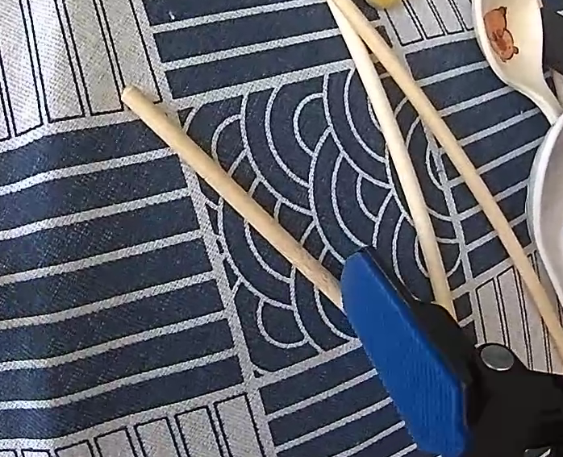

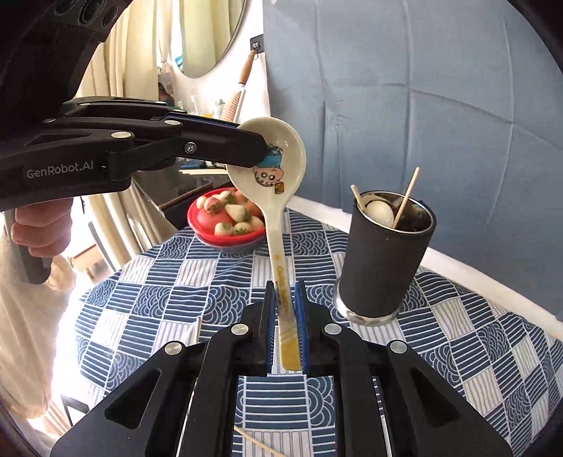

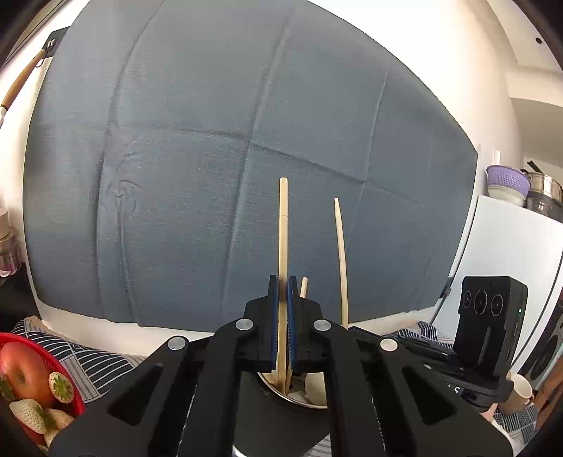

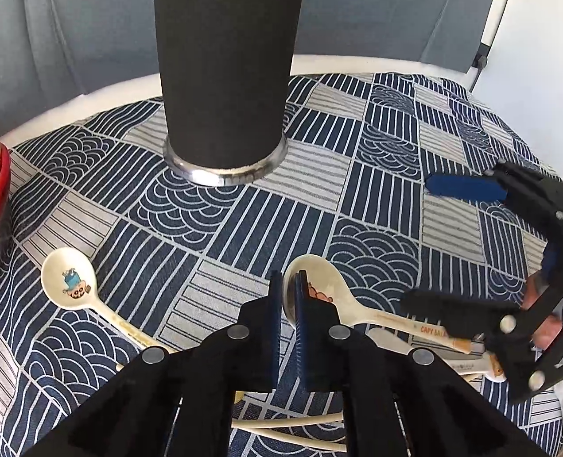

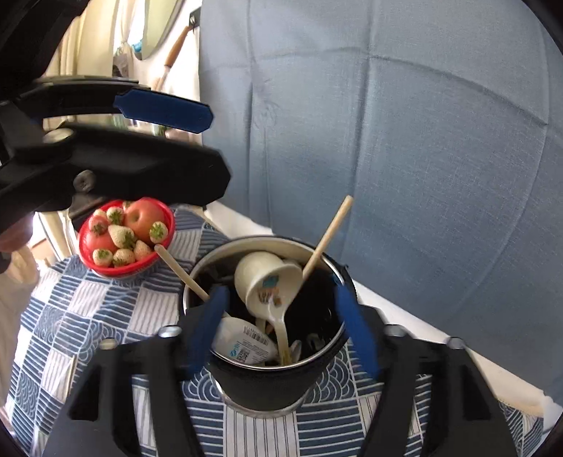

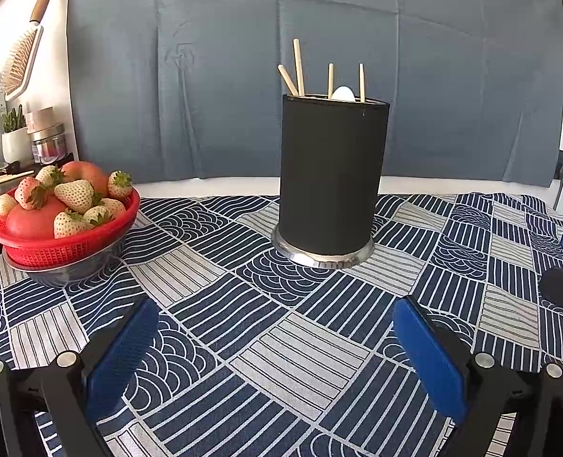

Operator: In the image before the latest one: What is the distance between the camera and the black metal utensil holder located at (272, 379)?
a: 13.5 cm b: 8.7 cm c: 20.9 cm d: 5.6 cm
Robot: b
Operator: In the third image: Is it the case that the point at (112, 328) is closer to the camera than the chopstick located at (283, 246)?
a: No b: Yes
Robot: a
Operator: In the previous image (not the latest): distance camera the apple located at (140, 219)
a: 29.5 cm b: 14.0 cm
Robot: a
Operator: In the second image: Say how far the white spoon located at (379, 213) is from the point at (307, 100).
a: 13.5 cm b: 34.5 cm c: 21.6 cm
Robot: b
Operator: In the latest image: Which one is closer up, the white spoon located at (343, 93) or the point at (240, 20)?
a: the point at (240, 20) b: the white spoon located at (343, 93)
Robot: b
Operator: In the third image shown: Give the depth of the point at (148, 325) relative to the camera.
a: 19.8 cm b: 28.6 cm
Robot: b
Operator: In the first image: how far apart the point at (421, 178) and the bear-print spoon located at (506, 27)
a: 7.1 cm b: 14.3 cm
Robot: a
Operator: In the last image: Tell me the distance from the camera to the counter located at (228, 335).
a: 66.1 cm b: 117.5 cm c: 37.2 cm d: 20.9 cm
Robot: d
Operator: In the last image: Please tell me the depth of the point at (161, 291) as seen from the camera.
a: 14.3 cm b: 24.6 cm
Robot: b
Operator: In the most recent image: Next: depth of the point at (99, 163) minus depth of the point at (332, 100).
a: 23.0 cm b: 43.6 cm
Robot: a
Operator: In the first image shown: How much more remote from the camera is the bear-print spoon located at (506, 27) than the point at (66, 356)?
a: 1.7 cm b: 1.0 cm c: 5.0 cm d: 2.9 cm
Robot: c
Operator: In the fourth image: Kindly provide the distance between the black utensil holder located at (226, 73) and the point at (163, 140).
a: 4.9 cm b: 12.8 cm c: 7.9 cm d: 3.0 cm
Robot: b
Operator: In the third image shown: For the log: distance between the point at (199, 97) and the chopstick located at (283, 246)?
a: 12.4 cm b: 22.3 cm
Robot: b
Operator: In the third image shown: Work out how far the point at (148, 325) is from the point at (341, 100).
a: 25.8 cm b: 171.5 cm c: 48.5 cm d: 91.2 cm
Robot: c
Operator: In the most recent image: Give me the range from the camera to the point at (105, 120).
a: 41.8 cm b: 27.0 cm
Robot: a
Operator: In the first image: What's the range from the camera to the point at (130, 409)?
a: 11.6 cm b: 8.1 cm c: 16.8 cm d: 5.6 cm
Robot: a
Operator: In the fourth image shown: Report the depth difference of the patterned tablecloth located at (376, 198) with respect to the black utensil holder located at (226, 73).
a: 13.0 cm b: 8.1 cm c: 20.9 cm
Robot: b
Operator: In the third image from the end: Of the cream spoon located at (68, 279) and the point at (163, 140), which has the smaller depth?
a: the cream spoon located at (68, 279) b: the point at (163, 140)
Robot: a
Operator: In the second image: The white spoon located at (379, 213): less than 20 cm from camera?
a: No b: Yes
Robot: a
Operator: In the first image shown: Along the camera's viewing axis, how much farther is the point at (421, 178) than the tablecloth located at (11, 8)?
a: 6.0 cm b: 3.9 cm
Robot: b
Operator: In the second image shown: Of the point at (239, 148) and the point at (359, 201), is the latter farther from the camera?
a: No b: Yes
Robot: b
